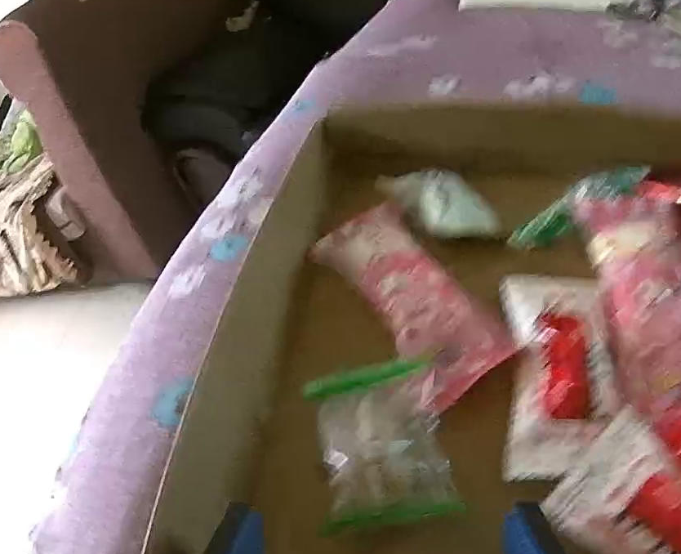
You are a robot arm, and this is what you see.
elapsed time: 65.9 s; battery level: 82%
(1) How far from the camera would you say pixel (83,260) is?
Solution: 1429 mm.
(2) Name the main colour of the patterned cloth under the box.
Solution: The cloth is mainly light purple.
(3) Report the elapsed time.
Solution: 65.9 s
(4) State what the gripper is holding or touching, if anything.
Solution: The gripper does not appear to be holding anything.
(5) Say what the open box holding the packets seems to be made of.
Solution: Brown cardboard
